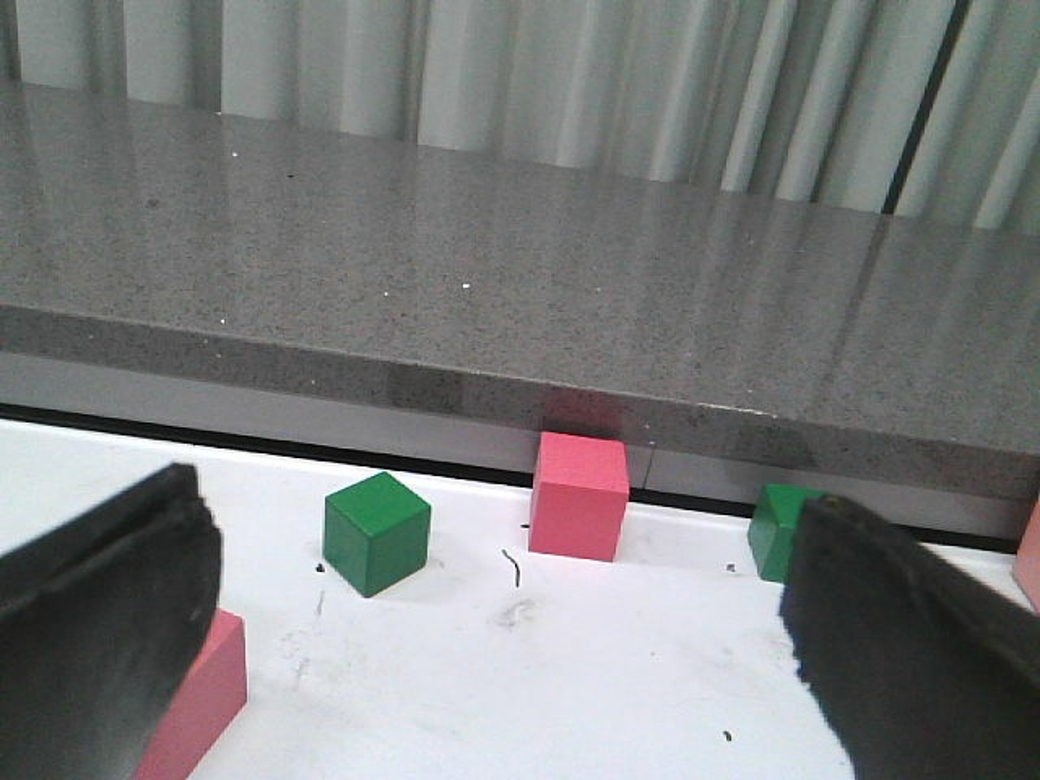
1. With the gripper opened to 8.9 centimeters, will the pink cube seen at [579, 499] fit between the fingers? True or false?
true
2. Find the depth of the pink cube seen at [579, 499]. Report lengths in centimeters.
52.3 centimeters
